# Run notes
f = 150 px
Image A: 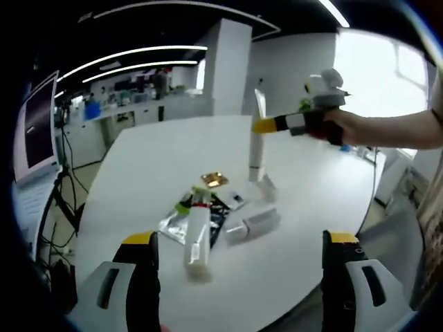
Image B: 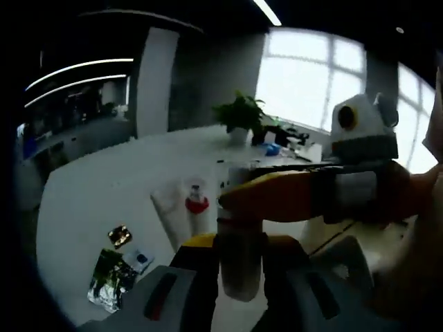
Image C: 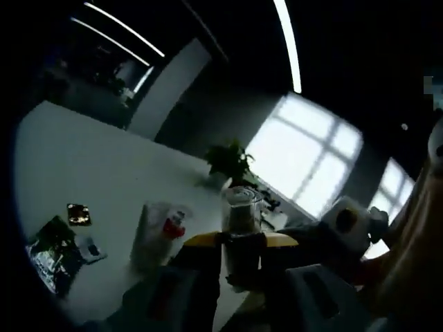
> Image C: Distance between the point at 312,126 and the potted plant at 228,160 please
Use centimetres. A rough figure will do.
Just about 189 cm.
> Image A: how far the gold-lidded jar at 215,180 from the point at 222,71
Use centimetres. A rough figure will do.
261 cm or so.
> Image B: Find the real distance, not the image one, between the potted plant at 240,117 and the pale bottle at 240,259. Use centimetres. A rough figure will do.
Somewhere around 93 cm.
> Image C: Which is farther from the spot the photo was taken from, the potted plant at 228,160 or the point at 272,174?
The point at 272,174 is further away.
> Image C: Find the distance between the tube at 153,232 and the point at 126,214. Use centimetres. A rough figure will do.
I'd say 21 cm.
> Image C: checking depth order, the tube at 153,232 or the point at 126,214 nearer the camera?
Closer: the tube at 153,232
